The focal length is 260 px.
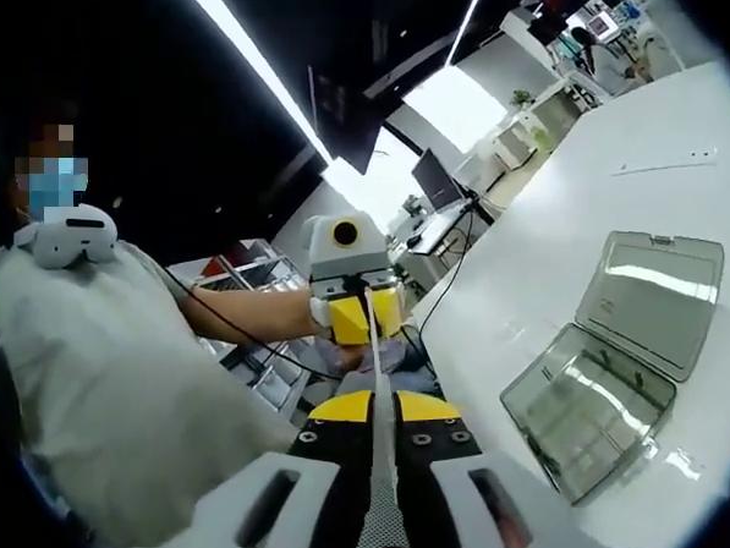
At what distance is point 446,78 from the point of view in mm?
3627

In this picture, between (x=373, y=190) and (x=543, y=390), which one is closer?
(x=543, y=390)

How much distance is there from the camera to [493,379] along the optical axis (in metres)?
0.319

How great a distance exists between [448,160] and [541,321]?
433.5cm

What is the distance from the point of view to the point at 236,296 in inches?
14.36

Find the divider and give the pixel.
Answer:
[376,368]

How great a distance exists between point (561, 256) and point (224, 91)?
111.80 inches

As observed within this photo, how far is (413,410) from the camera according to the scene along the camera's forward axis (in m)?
0.089

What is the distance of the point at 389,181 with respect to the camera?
155.39 inches

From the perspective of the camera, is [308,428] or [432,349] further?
[432,349]

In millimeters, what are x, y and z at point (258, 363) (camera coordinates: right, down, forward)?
(-994, 830, 2149)

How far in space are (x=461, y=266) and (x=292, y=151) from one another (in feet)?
11.522

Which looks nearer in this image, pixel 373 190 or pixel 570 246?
pixel 570 246

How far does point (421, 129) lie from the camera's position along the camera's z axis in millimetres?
3941

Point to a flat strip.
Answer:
(667, 165)

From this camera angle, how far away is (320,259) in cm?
24.7

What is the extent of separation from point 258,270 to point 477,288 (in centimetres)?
250.1

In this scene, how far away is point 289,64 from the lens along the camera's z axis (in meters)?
2.019

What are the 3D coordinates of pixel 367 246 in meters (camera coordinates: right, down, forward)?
(0.002, -0.027, 0.247)
